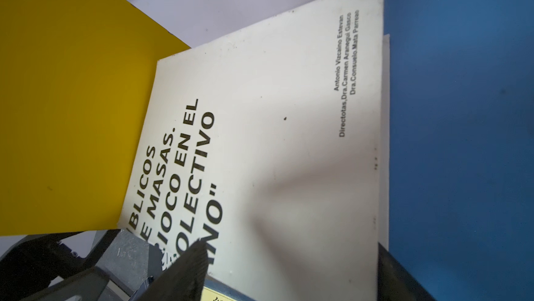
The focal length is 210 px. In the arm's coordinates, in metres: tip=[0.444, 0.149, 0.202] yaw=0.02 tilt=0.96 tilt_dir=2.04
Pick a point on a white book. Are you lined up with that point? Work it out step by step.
White book: pixel (260, 140)
Where the gripper would land, going straight down: (285, 251)
Offset right in the picture: about -0.015 m
Offset up in the picture: about 0.053 m
Picture right, in the arm's axes = (cos(yaw), sin(yaw)) = (cos(0.02), sin(0.02)) = (1.000, 0.020)
Picture up, in the arm's axes = (-sin(yaw), cos(yaw)) = (-0.020, 1.000)
Move = offset right * picture right + offset up * picture up = -0.015 * (1.000, 0.020) + 0.053 * (-0.020, 1.000) = (-0.016, 0.053) m
Goal = tip + move = (0.444, 0.149) + (-0.016, 0.053) = (0.428, 0.202) m
Length of the move = sqrt((-0.016)^2 + 0.053^2) = 0.055 m
Lined up (within 0.02 m)? 0.055 >= 0.02, so no
